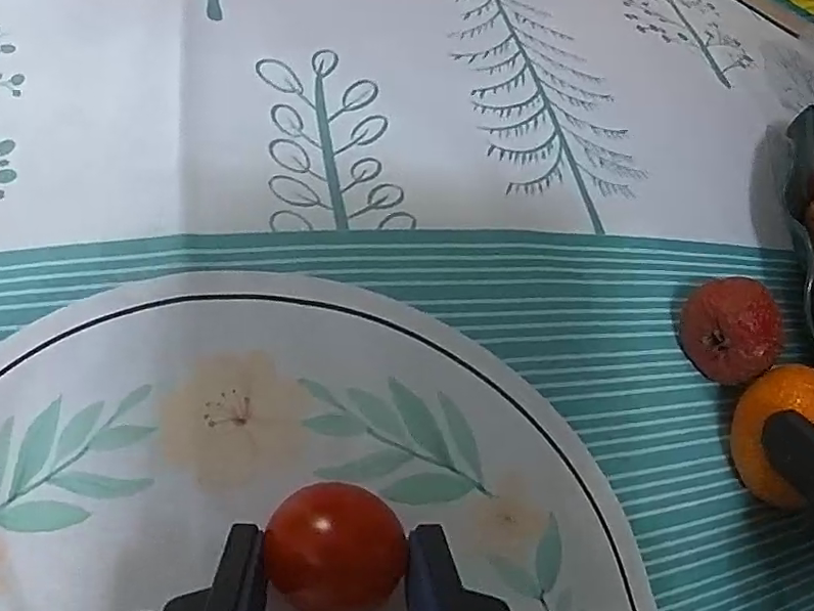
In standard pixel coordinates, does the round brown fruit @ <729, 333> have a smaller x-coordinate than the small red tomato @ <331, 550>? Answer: No
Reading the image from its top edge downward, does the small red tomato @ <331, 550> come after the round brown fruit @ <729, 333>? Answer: Yes
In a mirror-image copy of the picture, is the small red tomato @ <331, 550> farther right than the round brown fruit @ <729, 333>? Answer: Yes
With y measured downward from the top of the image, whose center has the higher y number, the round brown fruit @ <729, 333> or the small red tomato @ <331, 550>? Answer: The small red tomato
